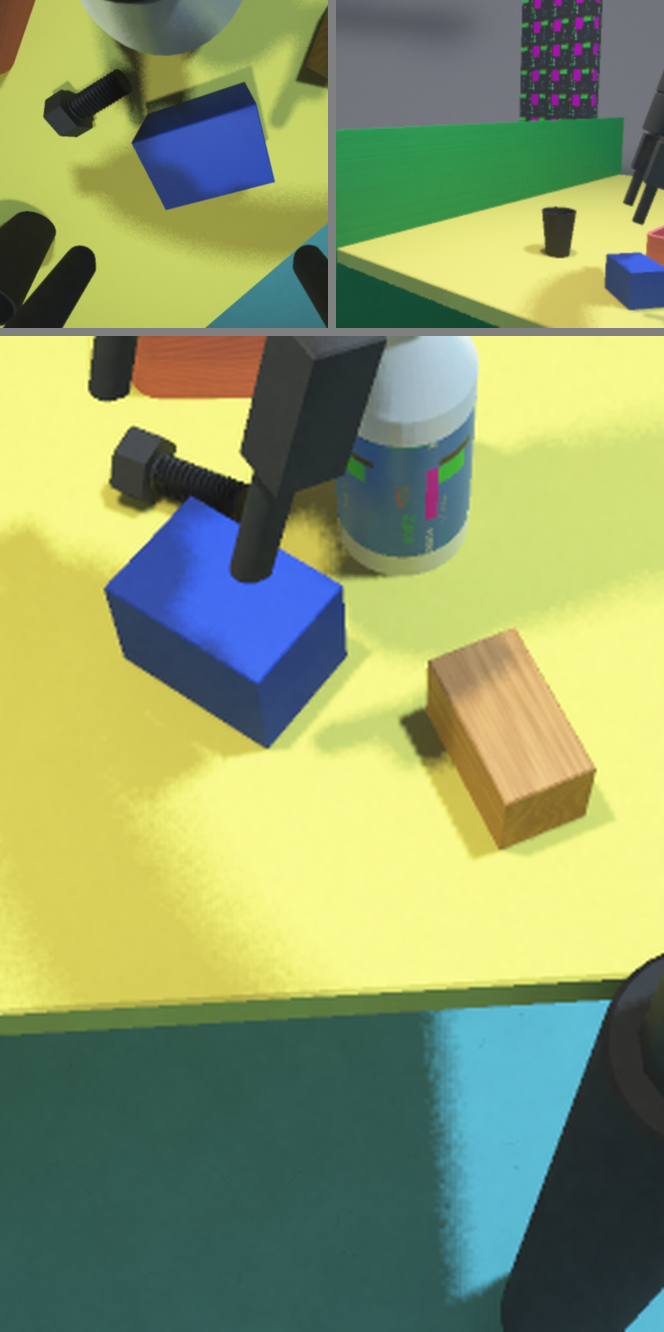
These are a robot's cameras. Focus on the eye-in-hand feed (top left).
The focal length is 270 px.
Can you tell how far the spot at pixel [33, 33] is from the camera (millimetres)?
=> 212 mm
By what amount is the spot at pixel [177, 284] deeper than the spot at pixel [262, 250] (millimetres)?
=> 47 mm
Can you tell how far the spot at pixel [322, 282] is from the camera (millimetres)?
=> 92 mm
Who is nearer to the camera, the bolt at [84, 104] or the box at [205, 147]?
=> the box
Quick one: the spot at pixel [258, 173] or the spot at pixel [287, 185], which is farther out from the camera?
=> the spot at pixel [287, 185]
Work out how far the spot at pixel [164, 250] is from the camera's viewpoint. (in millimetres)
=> 312 mm
